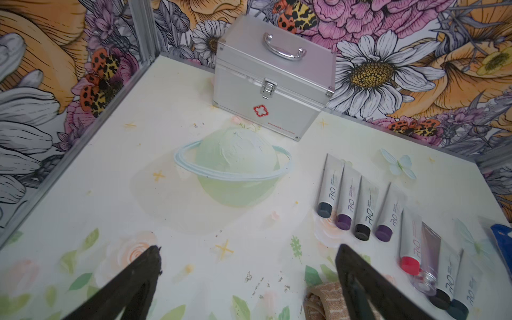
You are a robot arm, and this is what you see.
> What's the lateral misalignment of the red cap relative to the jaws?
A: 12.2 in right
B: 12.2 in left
A: 12.2 in right
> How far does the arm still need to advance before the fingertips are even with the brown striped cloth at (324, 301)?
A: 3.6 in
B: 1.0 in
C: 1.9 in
A: 3.6 in
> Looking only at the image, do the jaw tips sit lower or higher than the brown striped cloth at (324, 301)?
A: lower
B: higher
B: higher
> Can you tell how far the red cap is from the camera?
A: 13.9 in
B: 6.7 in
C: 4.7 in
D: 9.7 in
A: 13.9 in
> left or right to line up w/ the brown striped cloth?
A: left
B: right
B: right
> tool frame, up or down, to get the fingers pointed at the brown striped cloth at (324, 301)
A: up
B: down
B: down
